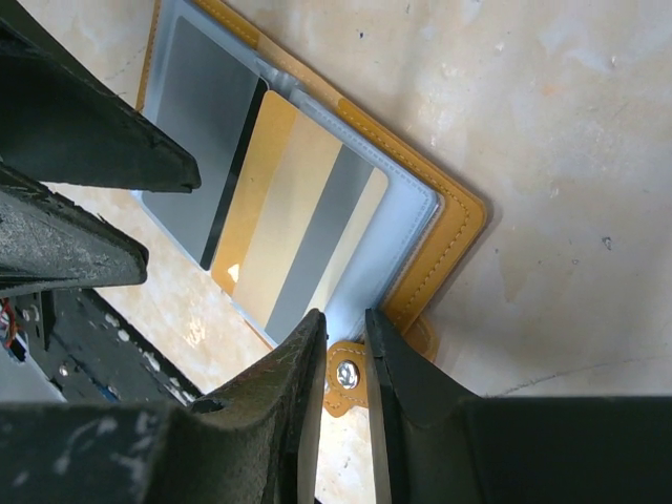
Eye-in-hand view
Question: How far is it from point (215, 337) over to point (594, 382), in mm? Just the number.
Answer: 168

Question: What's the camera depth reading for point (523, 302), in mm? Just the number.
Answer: 122

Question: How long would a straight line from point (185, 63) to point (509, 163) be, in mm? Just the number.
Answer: 130

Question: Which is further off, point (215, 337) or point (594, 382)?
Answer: point (215, 337)

